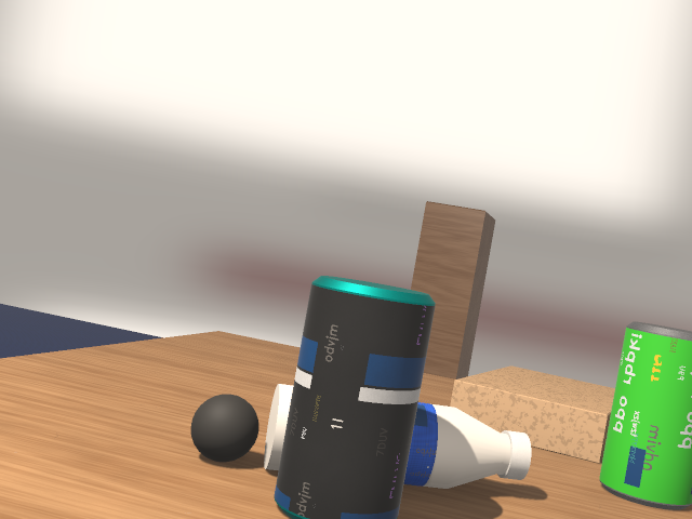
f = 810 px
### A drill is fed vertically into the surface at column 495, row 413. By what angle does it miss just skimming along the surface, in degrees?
0

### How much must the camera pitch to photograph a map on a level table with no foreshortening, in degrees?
89

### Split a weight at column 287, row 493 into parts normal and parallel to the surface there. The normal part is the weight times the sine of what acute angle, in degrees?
0

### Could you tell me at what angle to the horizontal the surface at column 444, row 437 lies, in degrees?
64

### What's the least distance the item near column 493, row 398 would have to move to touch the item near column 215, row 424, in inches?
10

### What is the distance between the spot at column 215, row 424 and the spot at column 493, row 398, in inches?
12

